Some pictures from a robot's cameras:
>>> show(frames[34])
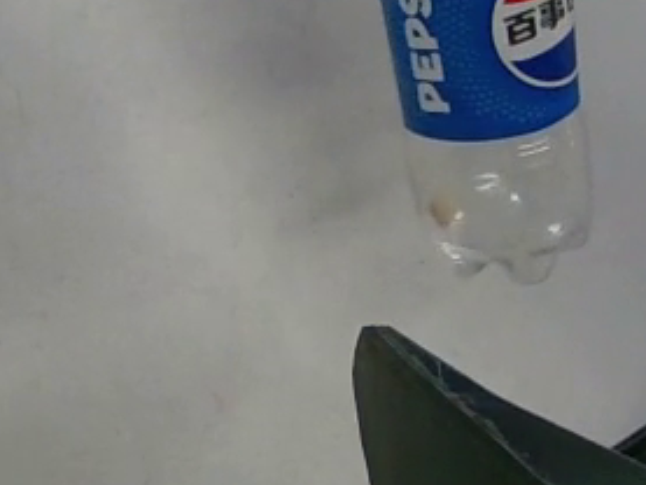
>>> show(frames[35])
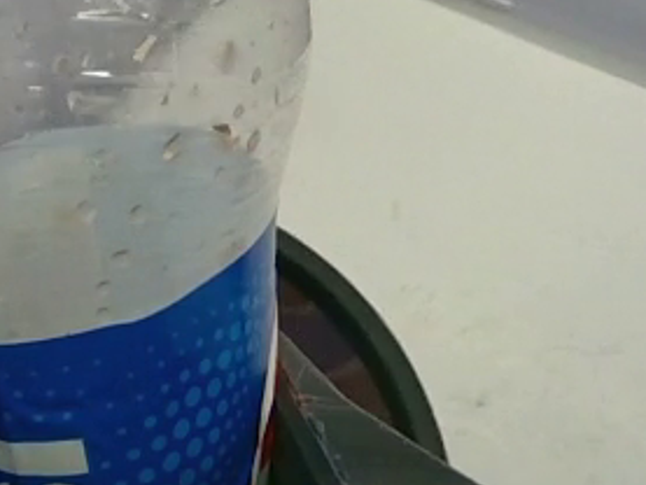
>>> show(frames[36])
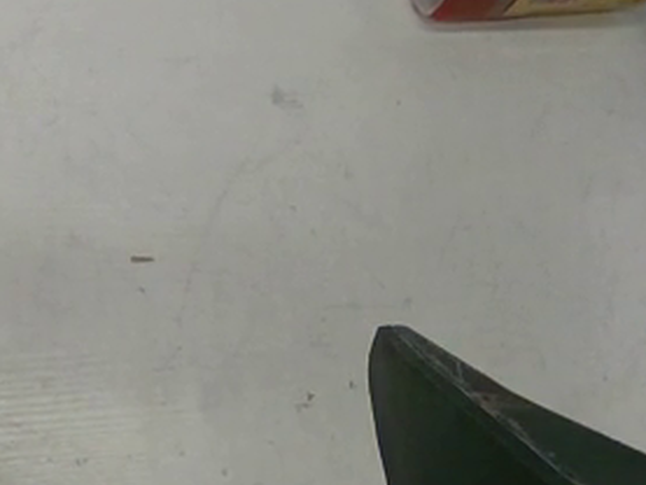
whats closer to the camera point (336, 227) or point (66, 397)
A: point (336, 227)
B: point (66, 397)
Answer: B: point (66, 397)
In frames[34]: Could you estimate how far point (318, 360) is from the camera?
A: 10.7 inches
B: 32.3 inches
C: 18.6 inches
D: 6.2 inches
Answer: C: 18.6 inches
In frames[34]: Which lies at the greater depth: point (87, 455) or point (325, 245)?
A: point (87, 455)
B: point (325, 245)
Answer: B: point (325, 245)
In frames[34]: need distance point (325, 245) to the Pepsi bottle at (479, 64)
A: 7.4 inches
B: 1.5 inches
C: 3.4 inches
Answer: A: 7.4 inches
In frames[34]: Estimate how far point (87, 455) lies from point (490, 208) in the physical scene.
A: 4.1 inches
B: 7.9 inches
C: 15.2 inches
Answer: B: 7.9 inches
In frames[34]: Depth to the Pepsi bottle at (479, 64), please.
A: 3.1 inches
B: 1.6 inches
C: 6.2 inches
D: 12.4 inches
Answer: D: 12.4 inches
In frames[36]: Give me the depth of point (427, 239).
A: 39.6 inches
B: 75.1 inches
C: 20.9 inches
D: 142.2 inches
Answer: C: 20.9 inches
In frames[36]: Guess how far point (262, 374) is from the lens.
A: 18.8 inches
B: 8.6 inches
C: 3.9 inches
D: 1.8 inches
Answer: A: 18.8 inches
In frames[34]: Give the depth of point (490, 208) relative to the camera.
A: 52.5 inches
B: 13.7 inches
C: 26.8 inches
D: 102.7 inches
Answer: B: 13.7 inches
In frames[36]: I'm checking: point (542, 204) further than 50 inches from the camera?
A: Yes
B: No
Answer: B: No
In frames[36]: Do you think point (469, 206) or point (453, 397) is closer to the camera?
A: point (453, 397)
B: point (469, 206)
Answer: A: point (453, 397)
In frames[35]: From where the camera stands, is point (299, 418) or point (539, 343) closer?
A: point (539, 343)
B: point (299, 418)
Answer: B: point (299, 418)
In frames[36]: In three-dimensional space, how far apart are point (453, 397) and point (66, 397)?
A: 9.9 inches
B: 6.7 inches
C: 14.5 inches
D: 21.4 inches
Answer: C: 14.5 inches
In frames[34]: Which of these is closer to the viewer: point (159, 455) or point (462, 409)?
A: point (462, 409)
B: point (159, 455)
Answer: A: point (462, 409)
